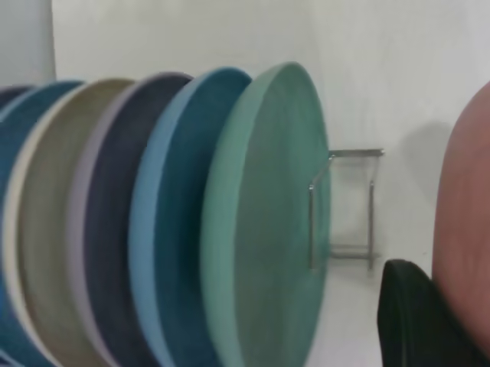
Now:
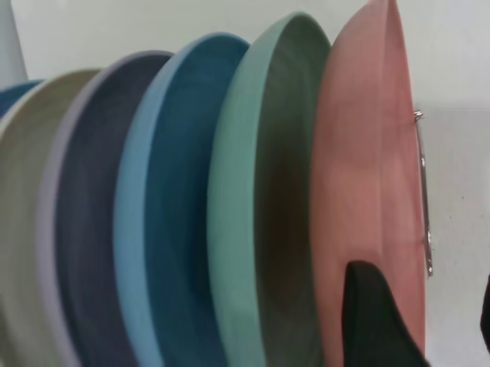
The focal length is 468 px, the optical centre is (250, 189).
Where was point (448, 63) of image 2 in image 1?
[409, 114]
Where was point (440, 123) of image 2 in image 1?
[398, 162]
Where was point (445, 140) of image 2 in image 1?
[401, 176]
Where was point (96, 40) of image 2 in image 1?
[121, 52]
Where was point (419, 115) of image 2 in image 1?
[381, 153]
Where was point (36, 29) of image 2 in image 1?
[69, 34]
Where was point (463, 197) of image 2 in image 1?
[409, 226]
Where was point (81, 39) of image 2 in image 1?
[107, 49]
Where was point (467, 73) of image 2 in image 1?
[424, 125]
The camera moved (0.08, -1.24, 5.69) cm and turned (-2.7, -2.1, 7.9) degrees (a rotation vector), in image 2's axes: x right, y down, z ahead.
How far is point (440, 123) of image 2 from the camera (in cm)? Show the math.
In image 1: (398, 162)
Lens distortion: small
Corrected for the turn = (398, 162) rotated by (2.7, 2.1, -7.9) degrees = (411, 118)
Parallax in x = 411 - 440 = -29 px
Pixels from centre = 411 - 250 = 161 px
Depth = (focal length * move right - pixels from centre * move ahead) / parallax = (468 * 0.08 - 161 * 5.69) / (-29) = (37.44 - 916.09) / (-29) = -878.65 / (-29) = 30.3 cm
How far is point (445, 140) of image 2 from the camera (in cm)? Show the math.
In image 1: (401, 176)
Lens distortion: small
Corrected for the turn = (401, 176) rotated by (2.7, 2.1, -7.9) degrees = (416, 131)
Parallax in x = 416 - 445 = -29 px
Pixels from centre = 416 - 250 = 166 px
Depth = (focal length * move right - pixels from centre * move ahead) / parallax = (468 * 0.08 - 166 * 5.69) / (-29) = (37.44 - 944.54) / (-29) = -907.1 / (-29) = 31.3 cm
